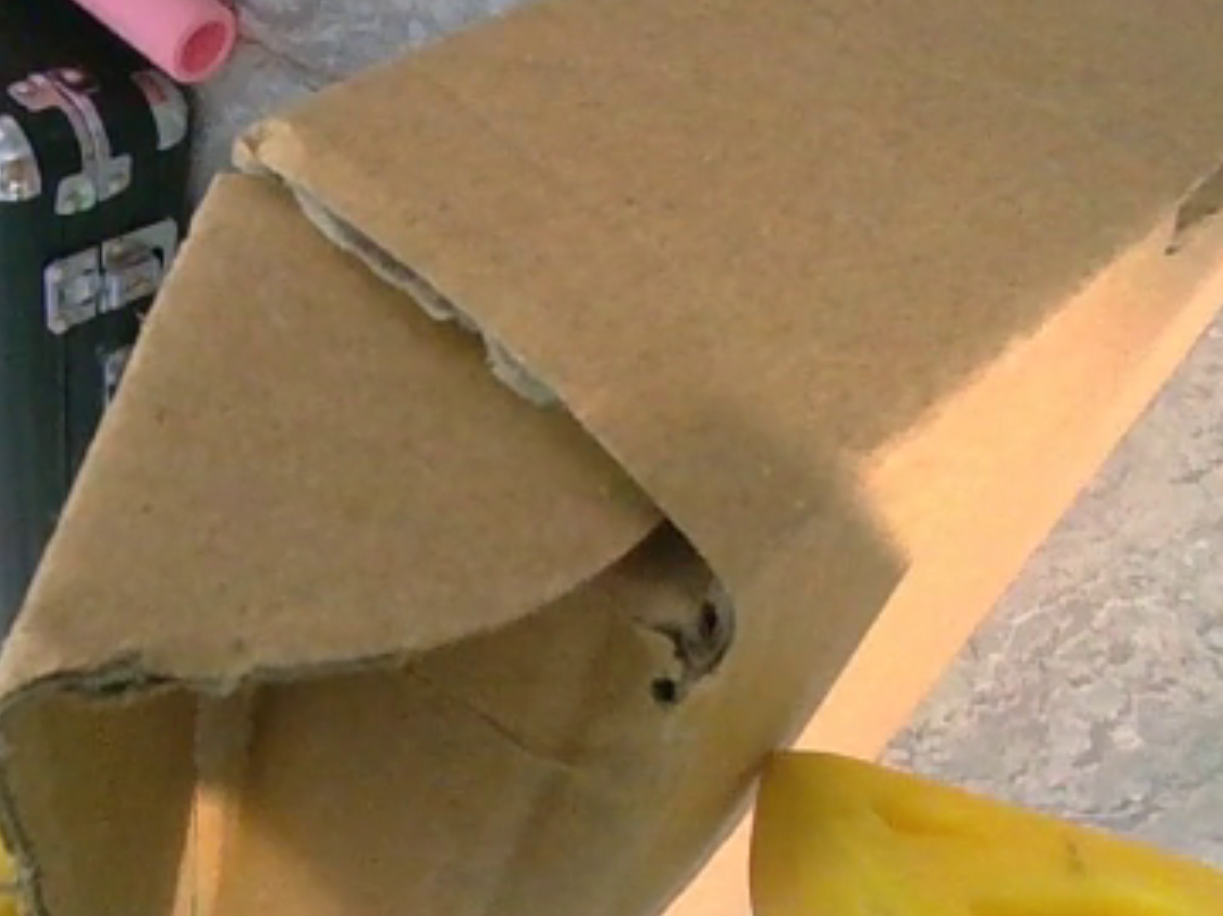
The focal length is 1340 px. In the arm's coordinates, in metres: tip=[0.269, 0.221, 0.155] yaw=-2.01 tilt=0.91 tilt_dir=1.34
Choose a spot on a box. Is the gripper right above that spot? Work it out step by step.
Box: pixel (832, 188)
Where the gripper would land: (442, 828)
Error right in the image ≈ 0.002 m
Error up in the image ≈ 0.042 m
Image right, in the arm's axes = (cos(yaw), sin(yaw)) = (cos(-2.01), sin(-2.01)) = (-0.425, -0.905)
Image up, in the arm's axes = (-sin(yaw), cos(yaw)) = (0.905, -0.425)
Move = error right × image right + error up × image up = 0.002 × (-0.425, -0.905) + 0.042 × (0.905, -0.425) = (0.037, -0.020) m
Goal = tip + move = (0.269, 0.221) + (0.037, -0.020) = (0.306, 0.201) m
Distance to move = √(0.037² + (-0.020)²) = 0.042 m
Lined up (within 0.02 m)? 0.042 ≥ 0.02, so no
